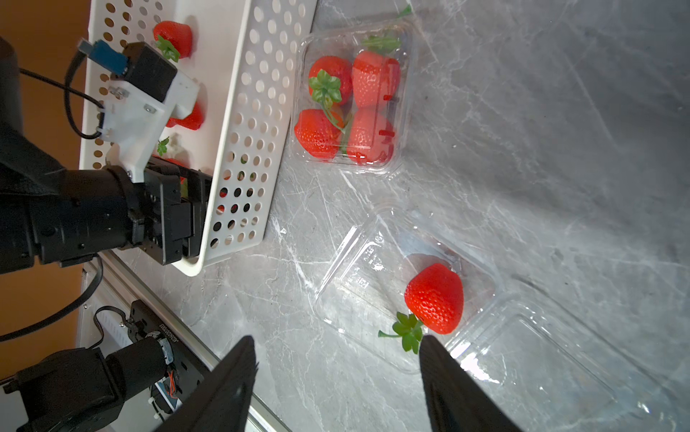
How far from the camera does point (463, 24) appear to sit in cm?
18.2

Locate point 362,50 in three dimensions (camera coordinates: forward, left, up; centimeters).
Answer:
(18.5, -1.8, 11.4)

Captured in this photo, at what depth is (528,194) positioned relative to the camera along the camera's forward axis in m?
0.17

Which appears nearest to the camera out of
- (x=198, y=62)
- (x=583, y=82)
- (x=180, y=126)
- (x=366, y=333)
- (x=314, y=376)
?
(x=583, y=82)

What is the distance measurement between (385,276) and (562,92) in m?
0.17

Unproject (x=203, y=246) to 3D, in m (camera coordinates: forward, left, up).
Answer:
(0.202, 0.112, -0.028)

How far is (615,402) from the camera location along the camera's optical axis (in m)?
0.15

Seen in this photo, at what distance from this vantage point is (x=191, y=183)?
0.21 m

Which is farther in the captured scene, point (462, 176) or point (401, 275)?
point (401, 275)

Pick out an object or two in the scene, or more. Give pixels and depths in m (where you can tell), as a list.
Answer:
- single berry (435,297): 0.164 m
- open clear plastic clamshell (359,261)

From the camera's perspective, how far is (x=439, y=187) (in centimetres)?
19.4

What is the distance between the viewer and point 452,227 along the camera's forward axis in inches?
7.53

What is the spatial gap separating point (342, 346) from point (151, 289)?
13.95 inches

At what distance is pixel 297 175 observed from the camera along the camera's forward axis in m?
0.26

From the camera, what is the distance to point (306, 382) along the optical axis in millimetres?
262

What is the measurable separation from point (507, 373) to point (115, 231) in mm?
308

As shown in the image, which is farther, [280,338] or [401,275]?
[280,338]

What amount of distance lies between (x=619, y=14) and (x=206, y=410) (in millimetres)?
271
